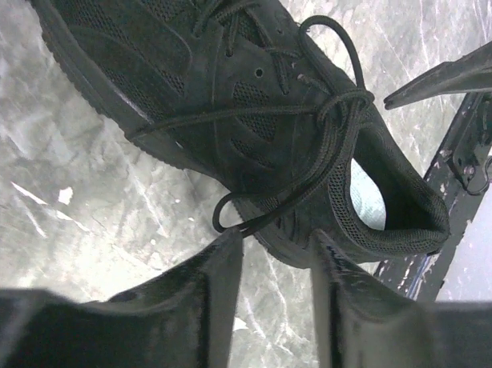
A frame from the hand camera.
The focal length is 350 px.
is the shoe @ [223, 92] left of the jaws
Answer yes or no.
Yes.
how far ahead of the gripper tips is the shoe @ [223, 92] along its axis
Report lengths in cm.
Approx. 5.4 cm.
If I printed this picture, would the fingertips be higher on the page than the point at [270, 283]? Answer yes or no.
Yes.
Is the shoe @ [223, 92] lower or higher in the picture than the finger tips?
Higher.
